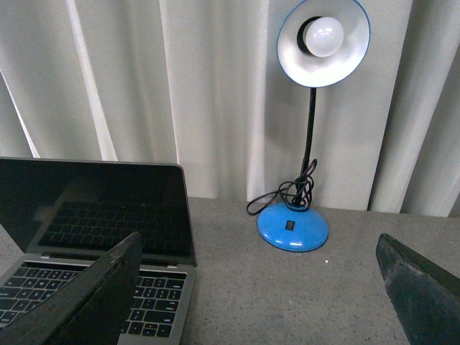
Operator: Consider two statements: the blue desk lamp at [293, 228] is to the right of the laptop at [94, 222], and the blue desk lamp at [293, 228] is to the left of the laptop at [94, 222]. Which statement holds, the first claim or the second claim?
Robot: The first claim.
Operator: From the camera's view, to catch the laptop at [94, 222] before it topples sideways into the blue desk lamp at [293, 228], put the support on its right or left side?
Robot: Right.
